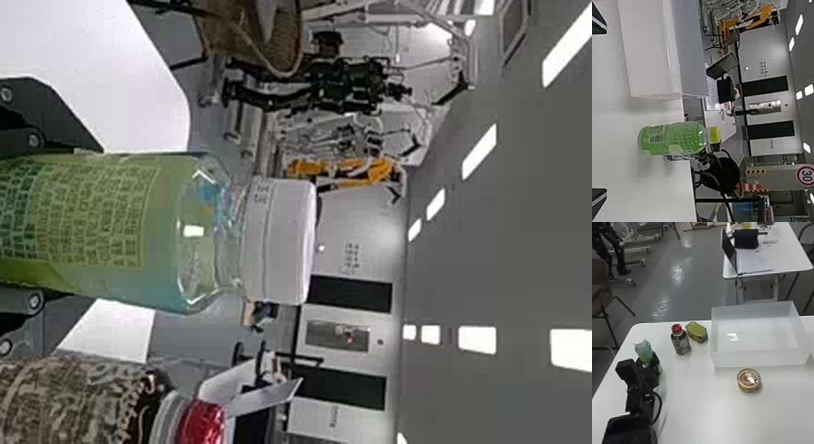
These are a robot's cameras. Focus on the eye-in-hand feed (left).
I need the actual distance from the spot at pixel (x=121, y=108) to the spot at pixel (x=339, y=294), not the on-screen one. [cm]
747 cm.

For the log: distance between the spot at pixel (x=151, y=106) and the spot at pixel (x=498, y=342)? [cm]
461 cm.

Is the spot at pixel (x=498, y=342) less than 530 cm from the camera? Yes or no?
Yes.

